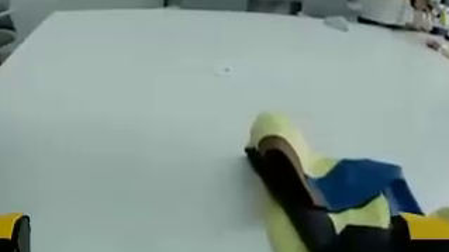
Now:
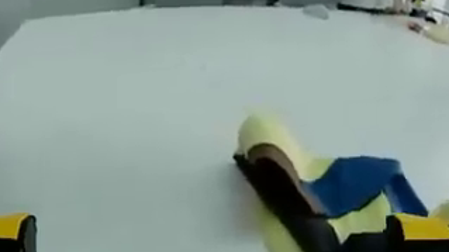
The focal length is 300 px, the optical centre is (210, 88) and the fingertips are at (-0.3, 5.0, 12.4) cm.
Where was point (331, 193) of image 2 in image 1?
[333, 190]
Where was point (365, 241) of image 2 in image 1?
[363, 234]
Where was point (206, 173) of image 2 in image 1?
[216, 167]
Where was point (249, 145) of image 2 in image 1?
[260, 137]
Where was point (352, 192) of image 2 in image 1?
[353, 190]
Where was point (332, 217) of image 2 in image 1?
[333, 211]
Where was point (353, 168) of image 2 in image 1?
[357, 169]
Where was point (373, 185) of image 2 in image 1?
[374, 186]
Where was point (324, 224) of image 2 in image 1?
[324, 217]
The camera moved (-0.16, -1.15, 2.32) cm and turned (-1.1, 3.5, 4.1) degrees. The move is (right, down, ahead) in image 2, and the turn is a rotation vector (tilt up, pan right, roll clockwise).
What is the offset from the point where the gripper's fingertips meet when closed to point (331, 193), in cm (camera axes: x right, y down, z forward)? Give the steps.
Same point in image 1: (333, 190)
Lens distortion: noticeable, but triangulation still works here
Corrected for the turn = (333, 190) rotated by (1.1, -3.5, -4.1) degrees = (318, 173)
Parallax in y = 173 - 193 = -20 px
Pixels from centre = 173 - 88 = 85 px
Depth = (focal length × move down - pixels from centre × move ahead) / parallax = (300 × (-1.15) - 85 × 2.32) / (-20) = (-345 - 197.2) / (-20) = -542.2 / (-20) = 27.1 cm
Right of the camera ≈ 12.2 cm
Down from the camera ≈ 10.6 cm
From the fingertips = (right, down, depth) - fingertips = (12.2, 10.6, 27.1) - (-0.3, 5.0, 12.4) = (12.5, 5.6, 14.7) cm
Between the fingers? no
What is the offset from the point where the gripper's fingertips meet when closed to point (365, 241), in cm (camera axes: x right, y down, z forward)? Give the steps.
Same point in image 1: (363, 234)
Lens distortion: too large to triangulate
Estimated depth ≈ 18.5 cm
Right of the camera ≈ 11.9 cm
Down from the camera ≈ 11.8 cm
From the fingertips = (right, down, depth) - fingertips = (11.9, 11.8, 18.5) - (-0.3, 5.0, 12.4) = (12.2, 6.8, 6.1) cm
Between the fingers? no
